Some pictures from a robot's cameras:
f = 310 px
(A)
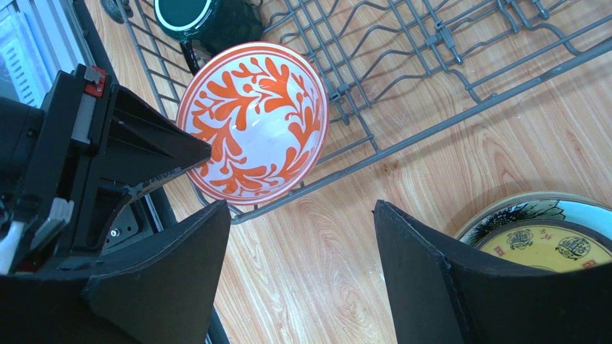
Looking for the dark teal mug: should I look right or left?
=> Left
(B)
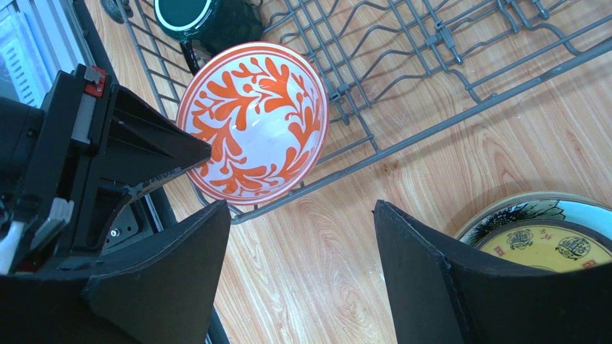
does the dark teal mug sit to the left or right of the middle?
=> Left
